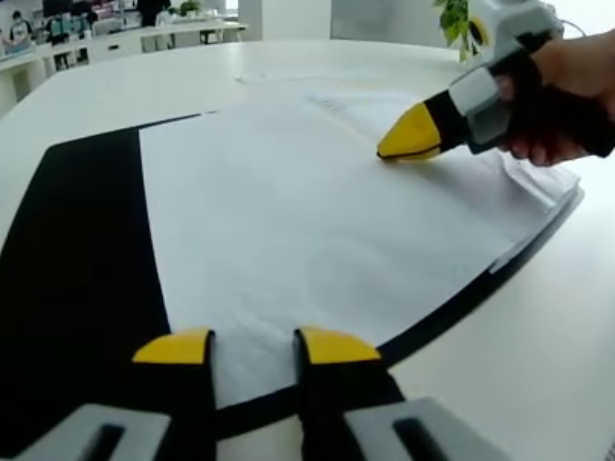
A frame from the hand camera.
Give me the depth of the spot at <32, 139>.
A) 13.7 centimetres
B) 6.8 centimetres
C) 3.4 centimetres
D) 27.7 centimetres
D
Which lies at the greater depth: the spot at <215, 287> or the spot at <345, 58>?
A) the spot at <215, 287>
B) the spot at <345, 58>
B
How much further away from here is the spot at <296, 6> than the spot at <292, 382>?
A) 139.0 centimetres
B) 376.8 centimetres
C) 228.9 centimetres
C
